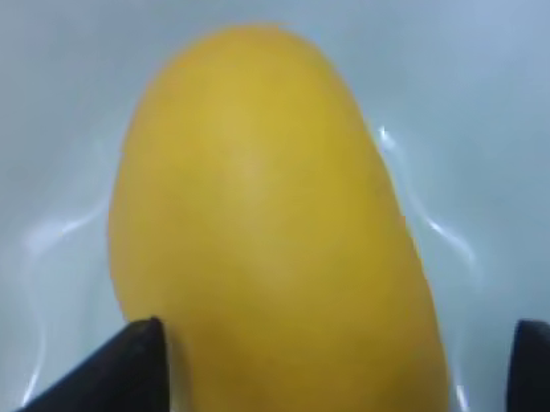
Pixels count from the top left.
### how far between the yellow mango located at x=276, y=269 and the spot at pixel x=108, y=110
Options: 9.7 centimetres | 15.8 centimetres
9.7 centimetres

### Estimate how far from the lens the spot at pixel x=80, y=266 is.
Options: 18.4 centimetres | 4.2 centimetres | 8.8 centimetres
18.4 centimetres

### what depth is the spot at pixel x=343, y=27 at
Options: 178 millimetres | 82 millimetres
178 millimetres

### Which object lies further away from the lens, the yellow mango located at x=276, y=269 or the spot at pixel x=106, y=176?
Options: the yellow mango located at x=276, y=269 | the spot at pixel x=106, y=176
the spot at pixel x=106, y=176

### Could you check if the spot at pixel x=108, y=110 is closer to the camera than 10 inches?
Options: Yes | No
Yes

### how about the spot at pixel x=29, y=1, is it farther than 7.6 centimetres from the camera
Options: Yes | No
Yes

